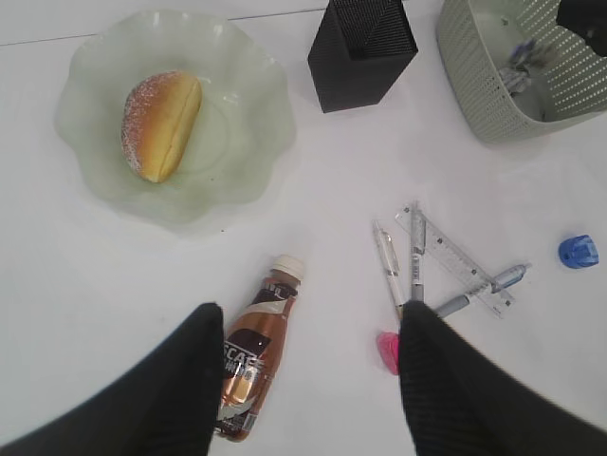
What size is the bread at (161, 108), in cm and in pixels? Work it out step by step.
Actual size ~ 10.5 cm
Edges: (138, 173), (175, 72)
Size in the image = sqrt((175 - 138)**2 + (173 - 72)**2) = 108 px
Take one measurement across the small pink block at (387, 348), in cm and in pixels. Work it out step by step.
Actual size ~ 3.5 cm
Edges: (387, 332), (387, 367)
Size in the image = 367 - 332 = 35 px
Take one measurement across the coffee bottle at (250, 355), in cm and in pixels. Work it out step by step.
Actual size ~ 15.7 cm
Edges: (228, 438), (277, 260)
Size in the image = sqrt((277 - 228)**2 + (438 - 260)**2) = 185 px
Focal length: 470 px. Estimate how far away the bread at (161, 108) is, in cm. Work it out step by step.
Distance = focal length * actual size / size in the image = 470 * 10.5 / 108 = 45.7 cm
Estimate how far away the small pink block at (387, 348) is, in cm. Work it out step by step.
Distance = focal length * actual size / size in the image = 470 * 3.5 / 35 = 47.0 cm
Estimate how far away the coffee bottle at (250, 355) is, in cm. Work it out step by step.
Distance = focal length * actual size / size in the image = 470 * 15.7 / 185 = 39.9 cm
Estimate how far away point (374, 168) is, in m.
0.532
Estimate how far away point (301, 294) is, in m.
0.480
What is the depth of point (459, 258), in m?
0.521
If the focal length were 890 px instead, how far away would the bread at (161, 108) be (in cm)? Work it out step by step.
Distance = focal length * actual size / size in the image = 890 * 10.5 / 108 = 86.5 cm
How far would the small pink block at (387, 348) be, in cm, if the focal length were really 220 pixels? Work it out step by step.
Distance = focal length * actual size / size in the image = 220 * 3.5 / 35 = 22.0 cm
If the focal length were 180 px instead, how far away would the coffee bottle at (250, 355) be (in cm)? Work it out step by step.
Distance = focal length * actual size / size in the image = 180 * 15.7 / 185 = 15.3 cm
